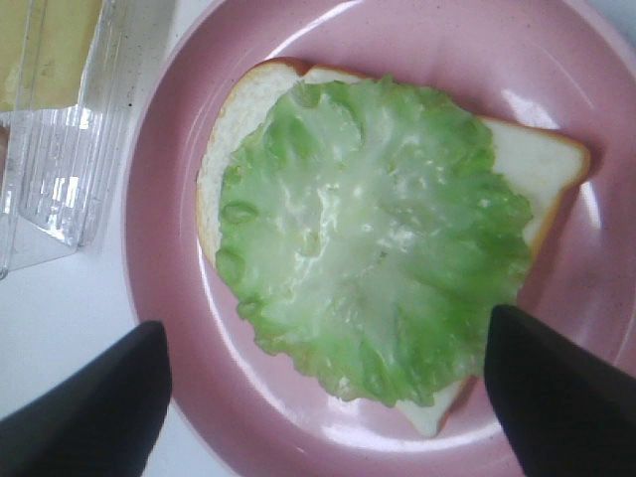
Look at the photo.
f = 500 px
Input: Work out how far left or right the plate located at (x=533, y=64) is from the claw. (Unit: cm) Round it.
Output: right by 7
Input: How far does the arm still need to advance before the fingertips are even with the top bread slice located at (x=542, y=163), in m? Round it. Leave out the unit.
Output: 0.04
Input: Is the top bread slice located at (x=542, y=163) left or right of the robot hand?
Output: right
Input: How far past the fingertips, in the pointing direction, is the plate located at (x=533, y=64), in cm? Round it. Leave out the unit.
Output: 6
